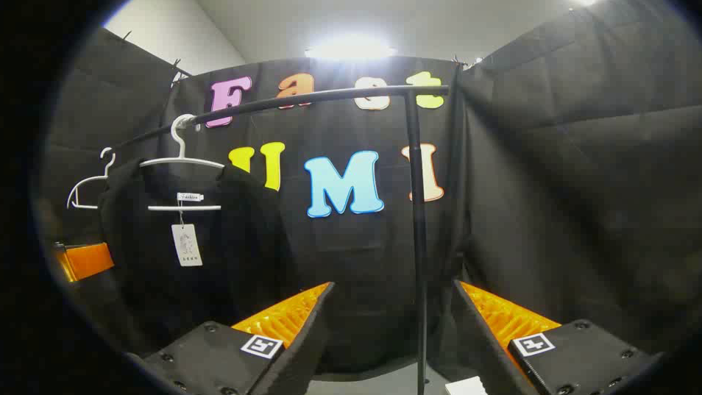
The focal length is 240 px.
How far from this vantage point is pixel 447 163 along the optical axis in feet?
3.31

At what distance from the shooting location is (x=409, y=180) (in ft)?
3.27

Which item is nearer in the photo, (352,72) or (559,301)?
(559,301)

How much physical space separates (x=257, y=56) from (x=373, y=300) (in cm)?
358.9

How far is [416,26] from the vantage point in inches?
79.85

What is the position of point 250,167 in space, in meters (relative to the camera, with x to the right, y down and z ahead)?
(-0.490, -0.155, 1.057)

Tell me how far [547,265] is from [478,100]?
88.8 cm

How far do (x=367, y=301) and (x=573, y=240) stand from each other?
0.82 m

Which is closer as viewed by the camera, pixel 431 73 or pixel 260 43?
pixel 431 73

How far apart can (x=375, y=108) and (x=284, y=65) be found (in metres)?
0.66

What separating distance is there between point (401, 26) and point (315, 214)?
8.840 feet

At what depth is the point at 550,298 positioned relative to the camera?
46.7cm

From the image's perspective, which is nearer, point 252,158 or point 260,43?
point 252,158

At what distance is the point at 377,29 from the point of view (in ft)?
7.07

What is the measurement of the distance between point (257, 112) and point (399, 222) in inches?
37.83

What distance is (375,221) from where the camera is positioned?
0.97 metres

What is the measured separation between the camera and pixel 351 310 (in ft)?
2.96

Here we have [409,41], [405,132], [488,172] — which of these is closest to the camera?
[488,172]

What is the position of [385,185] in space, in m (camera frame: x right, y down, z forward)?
(0.149, -0.057, 0.998)

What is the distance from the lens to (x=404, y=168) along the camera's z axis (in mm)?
1012

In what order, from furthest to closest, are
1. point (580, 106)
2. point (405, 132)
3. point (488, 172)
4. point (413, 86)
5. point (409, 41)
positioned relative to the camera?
point (409, 41) > point (405, 132) > point (488, 172) > point (580, 106) > point (413, 86)

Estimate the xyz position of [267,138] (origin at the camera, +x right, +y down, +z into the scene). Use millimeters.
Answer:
(-423, -318, 1083)

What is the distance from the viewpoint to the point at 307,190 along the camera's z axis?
100.8 centimetres
